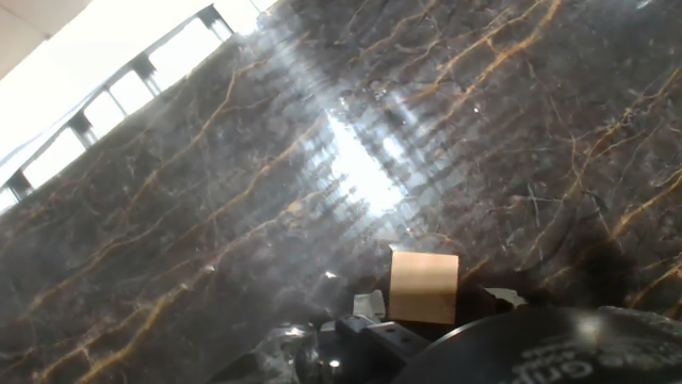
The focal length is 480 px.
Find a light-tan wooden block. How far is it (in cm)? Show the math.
Location: (422, 292)
Opposite edges: (420, 322), (426, 254)
Apparent span = √((426 - 420)² + (322 - 254)²) = 68 px
Actual span ≈ 3.0 cm
Distance from the camera = focal length · actual span / apparent span = 480 · 3.0 / 68 = 21.2 cm
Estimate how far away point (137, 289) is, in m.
0.24
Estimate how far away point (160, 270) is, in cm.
24.5
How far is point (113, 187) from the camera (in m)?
0.25
